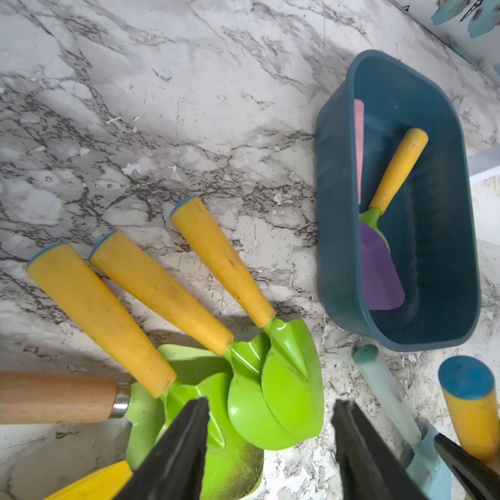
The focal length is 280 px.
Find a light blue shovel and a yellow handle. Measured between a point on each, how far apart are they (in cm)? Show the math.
Light blue shovel: at (428, 471), depth ≈ 28.2 cm
Yellow handle: at (195, 223), depth ≈ 19.4 cm
Gap across the image ≈ 30.9 cm
Depth gap = 28.2 − 19.4 = 8.8 cm
Straight-line distance = √(gap across the image² + depth gap²) = √(30.9² + 8.8²) = 32.1 cm
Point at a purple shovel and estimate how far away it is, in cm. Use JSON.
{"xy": [384, 292], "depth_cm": 26.9}
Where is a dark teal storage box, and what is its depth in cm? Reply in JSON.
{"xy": [426, 223], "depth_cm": 32.0}
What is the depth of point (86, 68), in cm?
19.7
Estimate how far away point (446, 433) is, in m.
0.329
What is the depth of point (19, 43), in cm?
18.1
